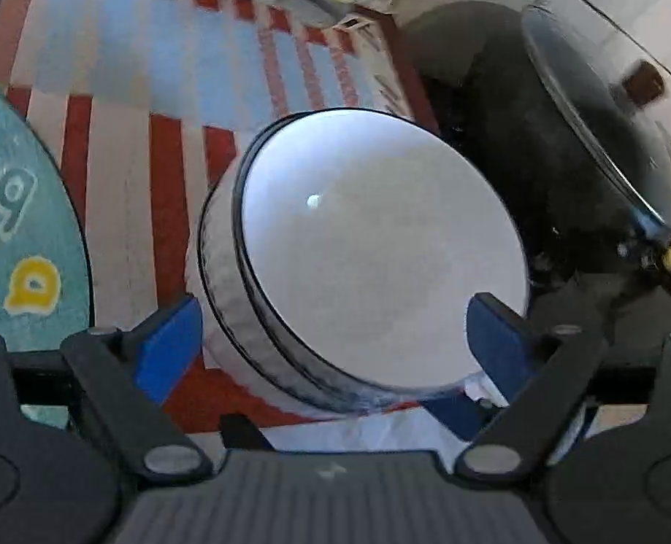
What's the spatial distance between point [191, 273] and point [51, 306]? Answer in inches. ~3.3 inches
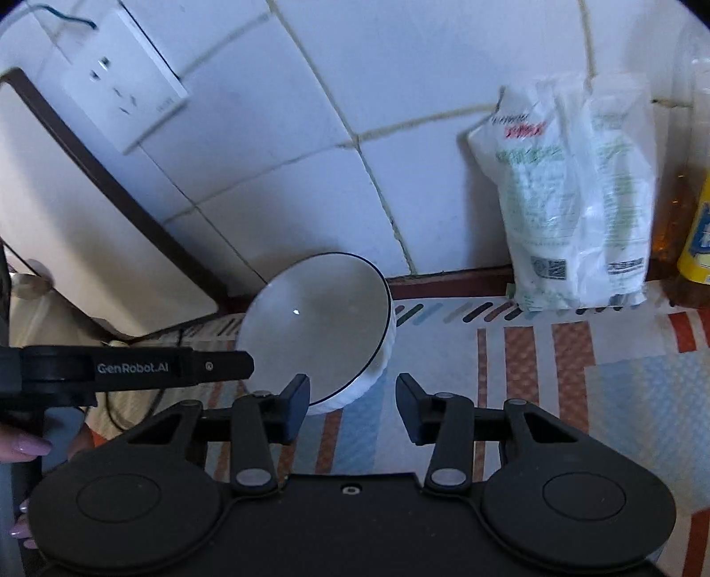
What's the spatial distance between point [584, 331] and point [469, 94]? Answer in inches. ~6.6 inches
